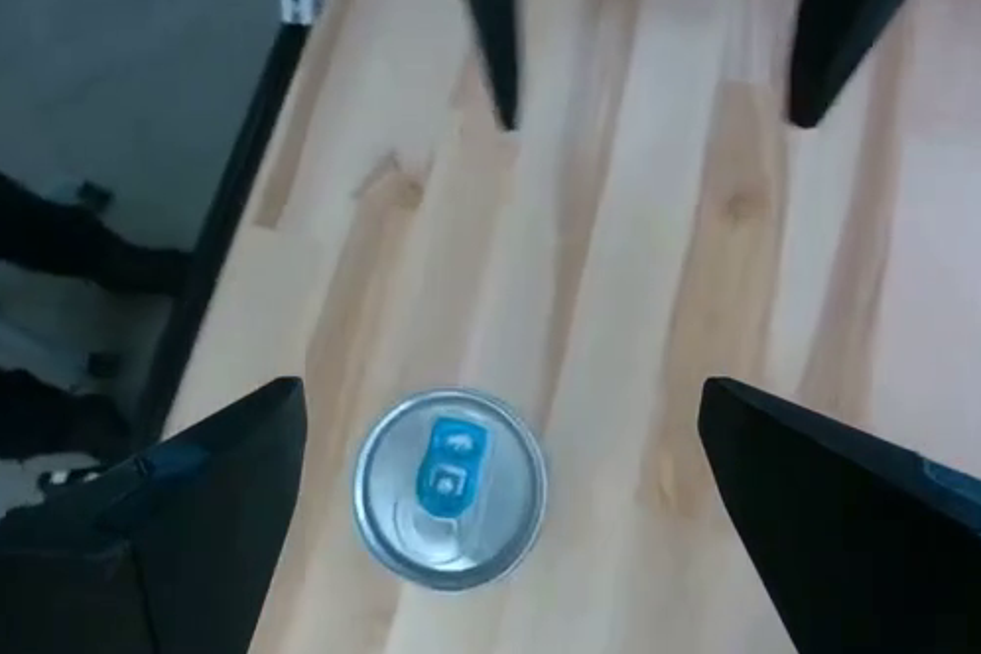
Say whether the can is less than 3 centimeters from the pincer tips.
no
